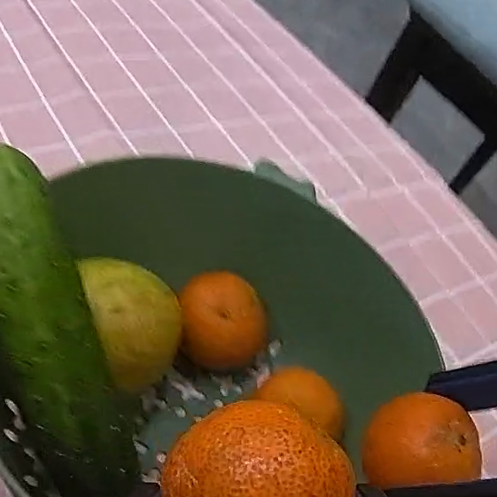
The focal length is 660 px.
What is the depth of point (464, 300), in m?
0.439
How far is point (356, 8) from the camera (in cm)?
178.4
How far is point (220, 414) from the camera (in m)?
0.153
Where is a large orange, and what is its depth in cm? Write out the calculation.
Location: (259, 493)
Edges: (161, 487), (354, 487)
Apparent span = 354 - 161 = 193 px
Real span ≈ 4.4 cm
Depth = focal length · real span / apparent span = 660 · 4.4 / 193 = 15.0 cm
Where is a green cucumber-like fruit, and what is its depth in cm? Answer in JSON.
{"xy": [27, 284], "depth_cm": 20.7}
